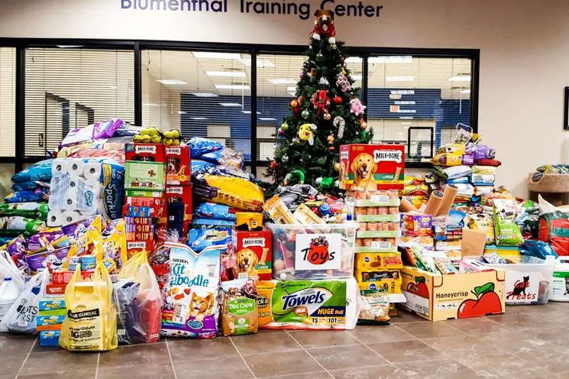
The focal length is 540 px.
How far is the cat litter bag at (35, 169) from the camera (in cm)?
476.6
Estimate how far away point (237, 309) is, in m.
3.463
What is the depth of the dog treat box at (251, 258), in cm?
368.4
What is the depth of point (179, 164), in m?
4.129
